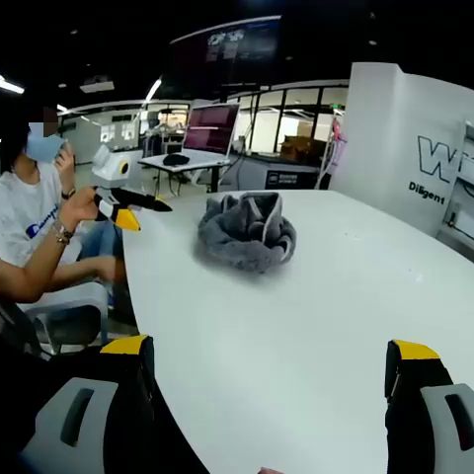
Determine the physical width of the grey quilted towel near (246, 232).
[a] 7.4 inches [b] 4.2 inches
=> [a] 7.4 inches
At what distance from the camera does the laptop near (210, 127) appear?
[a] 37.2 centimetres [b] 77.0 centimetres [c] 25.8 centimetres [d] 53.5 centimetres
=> [b] 77.0 centimetres
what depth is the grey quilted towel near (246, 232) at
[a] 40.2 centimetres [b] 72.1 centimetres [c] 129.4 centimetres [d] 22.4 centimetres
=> [a] 40.2 centimetres
